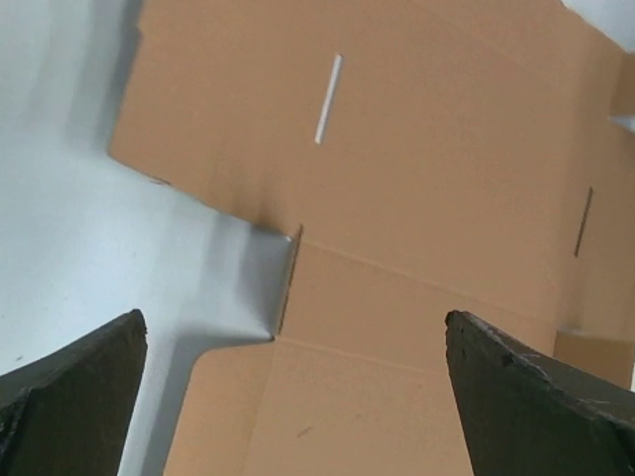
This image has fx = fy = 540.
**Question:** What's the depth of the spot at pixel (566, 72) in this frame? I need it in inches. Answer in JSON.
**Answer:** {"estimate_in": 18.0}

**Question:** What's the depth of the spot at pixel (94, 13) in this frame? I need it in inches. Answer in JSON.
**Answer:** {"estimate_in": 10.6}

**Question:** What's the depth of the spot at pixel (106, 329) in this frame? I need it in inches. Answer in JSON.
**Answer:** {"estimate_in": 5.0}

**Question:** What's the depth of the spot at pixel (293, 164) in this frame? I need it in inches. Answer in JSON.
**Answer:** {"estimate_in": 12.8}

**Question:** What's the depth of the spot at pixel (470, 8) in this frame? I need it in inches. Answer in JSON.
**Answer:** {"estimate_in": 15.9}

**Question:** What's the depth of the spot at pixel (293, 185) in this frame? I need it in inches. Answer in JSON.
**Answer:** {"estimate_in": 12.8}

